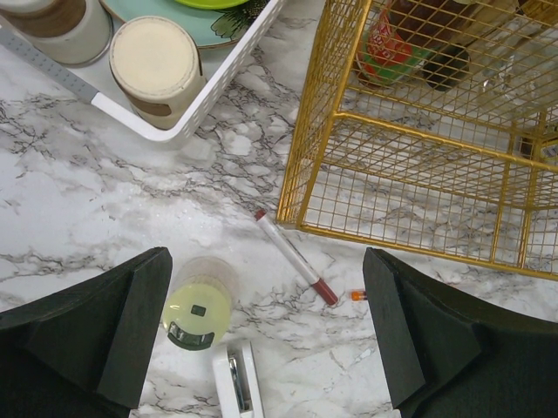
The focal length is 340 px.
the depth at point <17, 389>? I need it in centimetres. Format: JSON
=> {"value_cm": 6.4}
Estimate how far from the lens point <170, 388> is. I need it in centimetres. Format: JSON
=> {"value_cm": 33.4}
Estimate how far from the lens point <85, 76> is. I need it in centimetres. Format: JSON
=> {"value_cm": 32.9}
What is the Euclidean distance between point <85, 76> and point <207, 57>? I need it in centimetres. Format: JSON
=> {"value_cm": 12.0}
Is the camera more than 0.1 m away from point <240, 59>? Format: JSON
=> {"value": true}
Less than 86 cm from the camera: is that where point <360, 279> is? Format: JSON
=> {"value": true}
